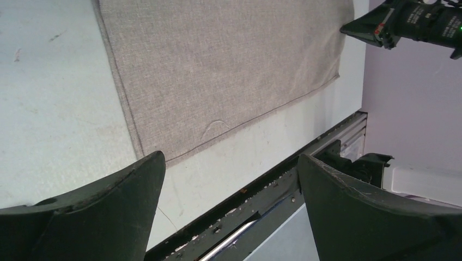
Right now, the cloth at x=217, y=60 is 20.4 centimeters from the gripper tips.
